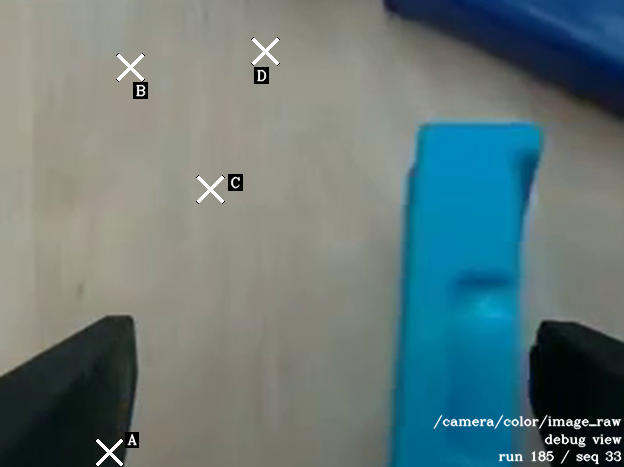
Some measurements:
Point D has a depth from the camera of 14 centimeters.
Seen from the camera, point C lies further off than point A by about 4 centimeters.
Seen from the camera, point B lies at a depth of 14 centimeters.
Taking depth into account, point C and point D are 3 centimeters apart.
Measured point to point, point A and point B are 8 centimeters apart.
